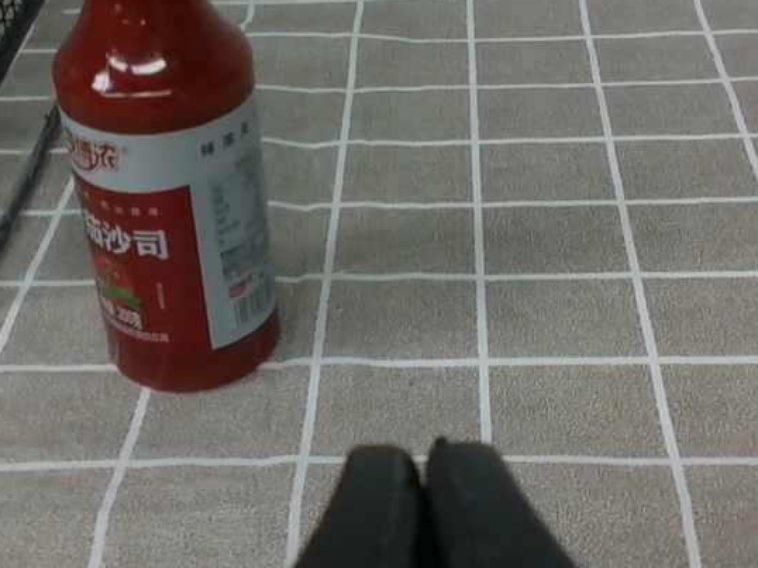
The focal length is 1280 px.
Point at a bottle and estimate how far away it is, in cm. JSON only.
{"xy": [157, 59], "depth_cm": 31.2}
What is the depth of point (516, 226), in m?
0.426
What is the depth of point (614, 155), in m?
0.457
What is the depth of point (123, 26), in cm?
31.0
